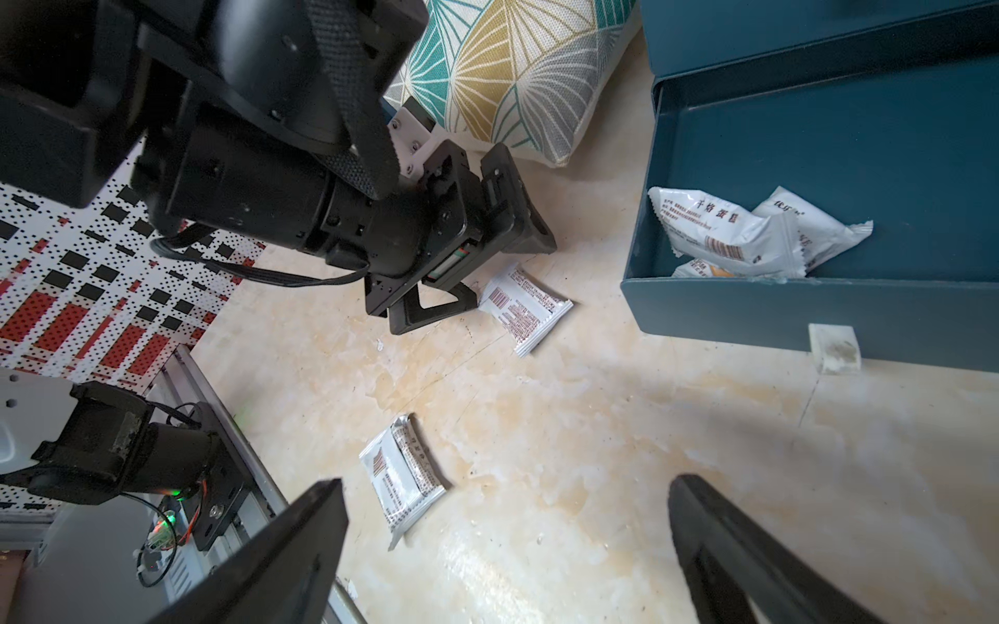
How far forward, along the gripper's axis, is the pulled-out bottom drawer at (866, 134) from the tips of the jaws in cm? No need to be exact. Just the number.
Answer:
19
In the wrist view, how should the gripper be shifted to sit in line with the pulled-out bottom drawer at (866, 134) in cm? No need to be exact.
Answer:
right: 23, up: 8
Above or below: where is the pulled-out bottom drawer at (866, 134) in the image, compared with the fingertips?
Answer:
above
